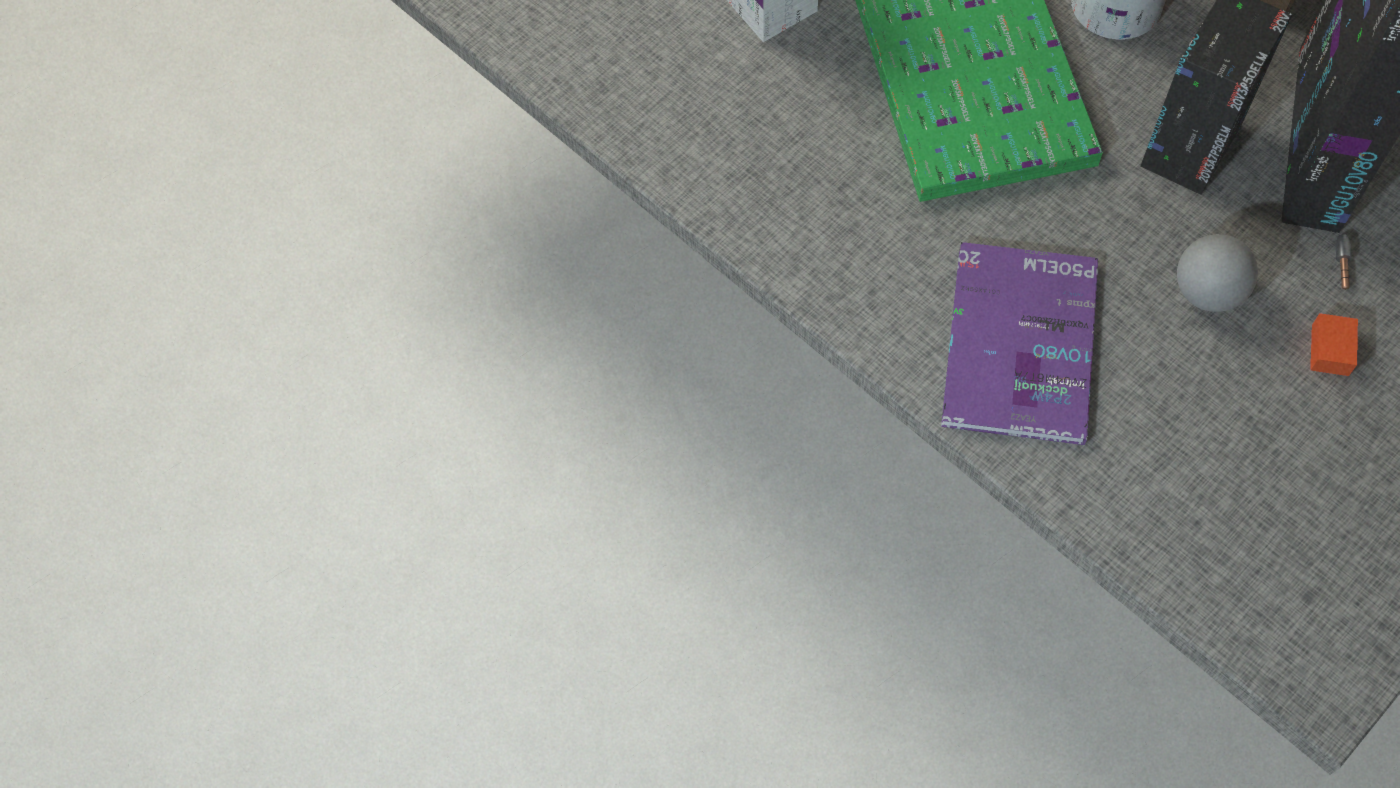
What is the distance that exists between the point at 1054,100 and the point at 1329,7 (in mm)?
249

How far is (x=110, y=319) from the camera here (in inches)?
86.94

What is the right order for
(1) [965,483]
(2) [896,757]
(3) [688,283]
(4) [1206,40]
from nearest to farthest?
(4) [1206,40] < (2) [896,757] < (1) [965,483] < (3) [688,283]

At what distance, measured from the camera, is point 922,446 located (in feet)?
6.845

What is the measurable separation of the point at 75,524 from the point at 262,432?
0.259m

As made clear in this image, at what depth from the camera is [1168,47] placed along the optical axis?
154.6 cm

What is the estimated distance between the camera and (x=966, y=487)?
6.758ft

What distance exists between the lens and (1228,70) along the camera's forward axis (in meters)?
1.338

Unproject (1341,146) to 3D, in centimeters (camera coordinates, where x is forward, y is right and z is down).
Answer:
(134.5, 53.0, -20.5)

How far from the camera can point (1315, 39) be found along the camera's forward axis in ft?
4.834

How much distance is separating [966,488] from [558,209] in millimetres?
683

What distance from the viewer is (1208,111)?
137.8 centimetres

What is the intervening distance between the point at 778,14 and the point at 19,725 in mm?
1252

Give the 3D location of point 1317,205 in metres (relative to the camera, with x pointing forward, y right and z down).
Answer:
(1.424, 0.540, -0.165)

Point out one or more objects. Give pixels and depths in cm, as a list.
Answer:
- box (1213, 90): 135.4 cm
- plug (1343, 258): 143.1 cm

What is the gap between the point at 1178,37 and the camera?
1.551 metres

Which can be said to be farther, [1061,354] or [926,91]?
[926,91]
